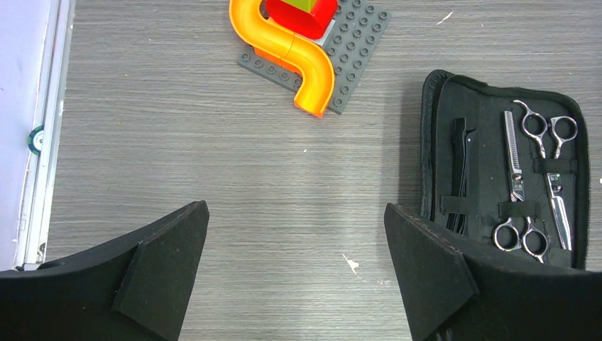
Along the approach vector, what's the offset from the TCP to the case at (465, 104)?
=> 16.8 cm
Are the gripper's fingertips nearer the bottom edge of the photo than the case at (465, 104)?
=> yes
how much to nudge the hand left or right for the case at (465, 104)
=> 17.0 cm right
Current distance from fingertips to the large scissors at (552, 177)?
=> 30.7 cm
